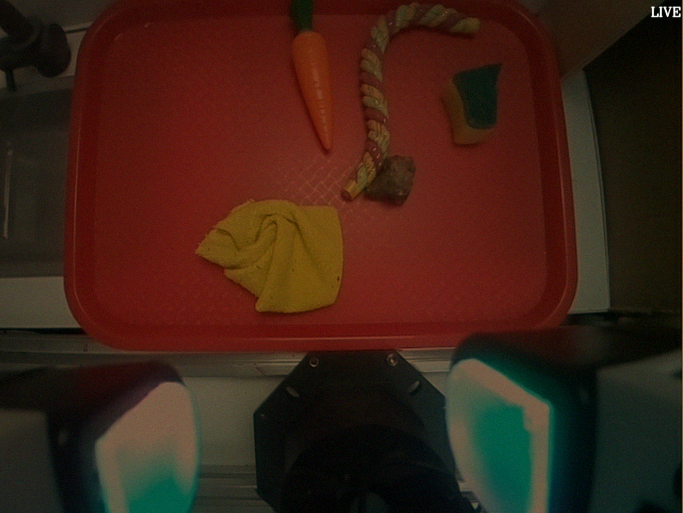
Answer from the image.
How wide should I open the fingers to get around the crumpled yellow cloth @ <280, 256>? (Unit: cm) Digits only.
11.0

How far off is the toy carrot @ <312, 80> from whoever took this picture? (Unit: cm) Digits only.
27.3

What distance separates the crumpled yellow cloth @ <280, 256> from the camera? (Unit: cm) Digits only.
26.2

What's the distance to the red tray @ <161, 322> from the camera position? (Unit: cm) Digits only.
27.8

